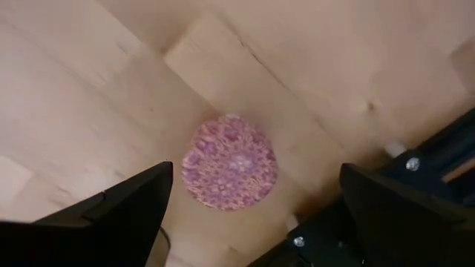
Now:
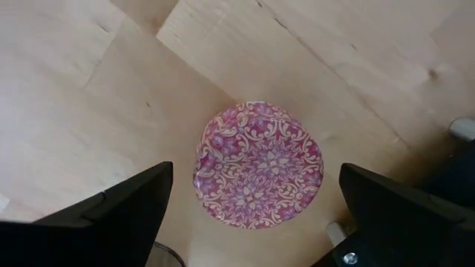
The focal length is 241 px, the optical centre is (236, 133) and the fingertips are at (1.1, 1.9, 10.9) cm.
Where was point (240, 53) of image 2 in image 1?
[225, 77]
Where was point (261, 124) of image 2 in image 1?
[233, 135]
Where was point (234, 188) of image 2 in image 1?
[211, 178]
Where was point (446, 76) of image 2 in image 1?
[381, 108]
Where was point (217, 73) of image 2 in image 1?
[207, 90]
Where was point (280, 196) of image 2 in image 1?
[245, 188]
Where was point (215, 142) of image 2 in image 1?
[199, 145]
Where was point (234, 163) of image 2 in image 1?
[212, 160]
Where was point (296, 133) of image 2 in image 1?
[257, 143]
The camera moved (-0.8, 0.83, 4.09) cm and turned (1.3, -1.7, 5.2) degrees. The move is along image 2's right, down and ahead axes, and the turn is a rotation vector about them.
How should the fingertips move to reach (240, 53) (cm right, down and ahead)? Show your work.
In image 1: (225, 77)
Lens distortion: small
Without the rotation = (225, 77) rotated by (-1.3, 1.7, -5.2) degrees = (227, 84)
Parallax in y = 84 − 53 = 31 px
Pixels from centre = 84 − 133 = -49 px
Depth = (focal length × move down − pixels from centre × move ahead) ÷ parallax = (241 × 0.83 − (-49) × 4.09) ÷ 31 = (200.03 − (-200.41)) ÷ 31 = 400.44 ÷ 31 = 12.9 cm
Right of the camera = (x − centre x) × depth ÷ focal length = (240 − 236) × 12.9 ÷ 241 = 0.2 cm
Down from the camera = (y − centre y) × depth ÷ focal length = (53 − 133) × 12.9 ÷ 241 = -4.3 cm
From the fingertips = (right, down, depth) − fingertips = (0.2, -4.3, 12.9) − (1.1, 1.9, 10.9) = (-0.9, -6.2, 2.0) cm
Would the fingertips close on that exact spot? no
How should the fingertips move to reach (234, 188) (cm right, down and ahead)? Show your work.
In image 1: (211, 178)
Lens distortion: small, but the parallax is too slight for a reliable depth
Depth ≈ 10.3 cm
Right of the camera = (x − centre x) × depth ÷ focal length = (234 − 236) × 10.3 ÷ 241 = -0.1 cm
Down from the camera = (y − centre y) × depth ÷ focal length = (188 − 133) × 10.3 ÷ 241 = 2.4 cm
From the fingertips = (right, down, depth) − fingertips = (-0.1, 2.4, 10.3) − (1.1, 1.9, 10.9) = (-1.2, 0.5, -0.6) cm
Would the fingertips close on that exact spot? yes
